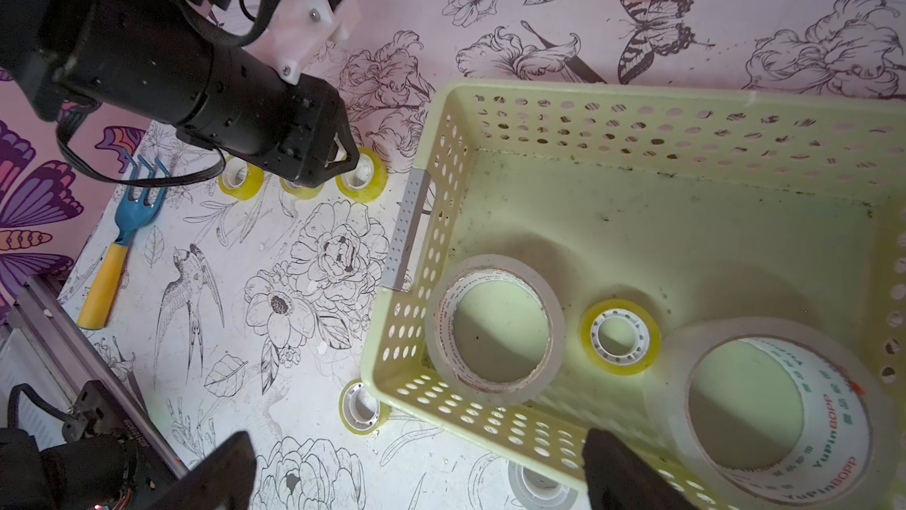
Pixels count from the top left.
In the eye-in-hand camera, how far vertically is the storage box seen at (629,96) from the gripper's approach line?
Just 7.6 cm up.
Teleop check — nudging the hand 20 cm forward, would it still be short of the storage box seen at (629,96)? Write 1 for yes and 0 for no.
0
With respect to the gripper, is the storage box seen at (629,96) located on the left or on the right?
Pretty sure it's right.
